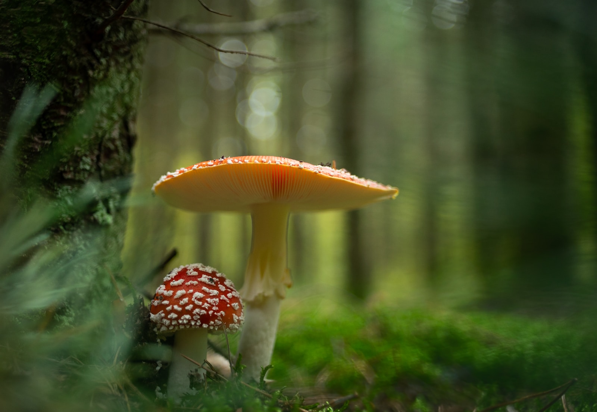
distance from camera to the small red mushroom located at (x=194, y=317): 0.21 m
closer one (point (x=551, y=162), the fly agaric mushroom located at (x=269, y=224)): Point (x=551, y=162)
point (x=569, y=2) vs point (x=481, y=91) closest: Point (x=569, y=2)
